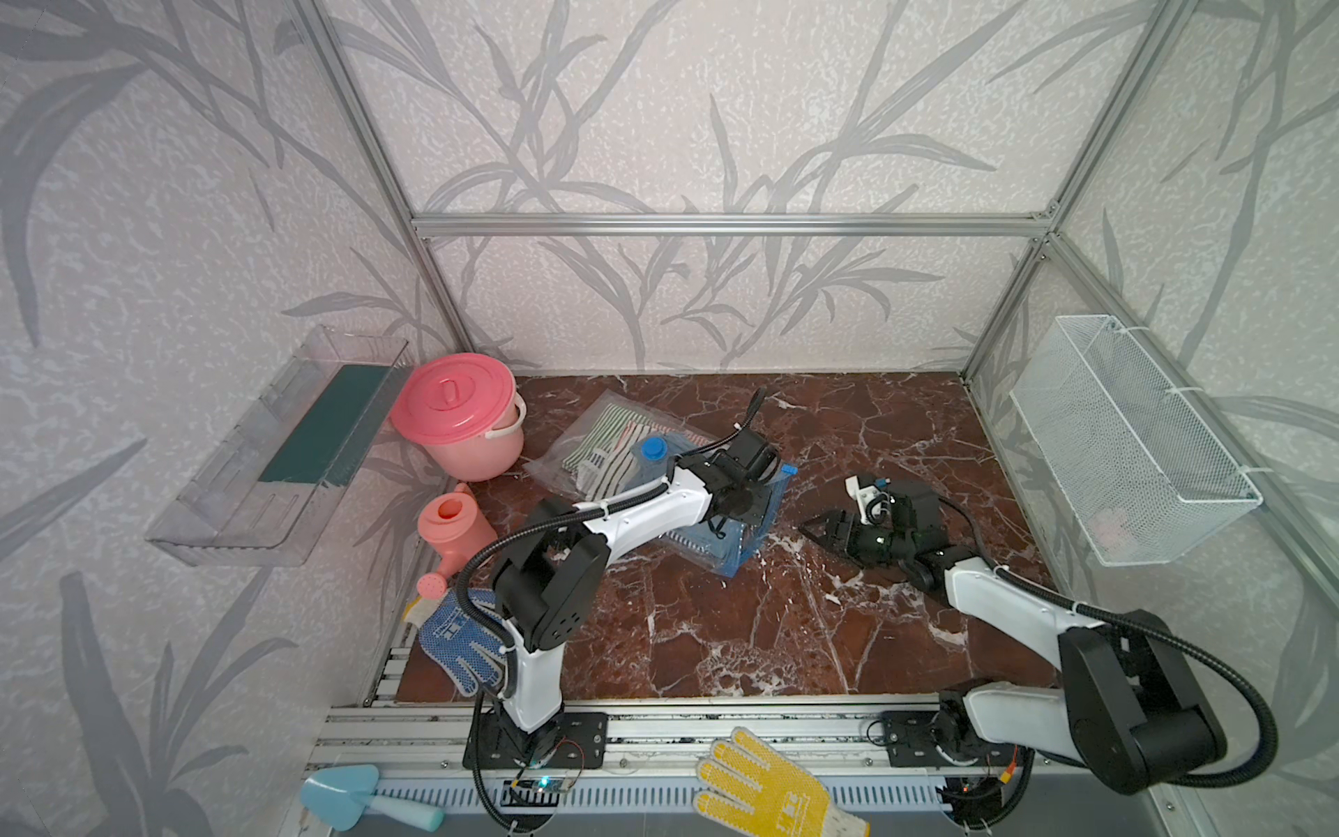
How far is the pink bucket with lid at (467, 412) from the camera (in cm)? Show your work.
Opposite edges: (431, 460), (503, 363)
Real size ≈ 22.9 cm
Apparent size = √((503 − 431)² + (460 − 363)²) = 121 px
Focal length ≈ 510 px
Distance from the camera = focal length × real size / apparent size = 510 × 22.9 / 121 = 96.5 cm
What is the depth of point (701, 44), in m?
0.765
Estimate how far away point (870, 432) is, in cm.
111.9
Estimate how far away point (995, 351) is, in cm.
116.9
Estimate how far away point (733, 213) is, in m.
0.964
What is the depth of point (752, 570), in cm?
92.2
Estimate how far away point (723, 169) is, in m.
0.905
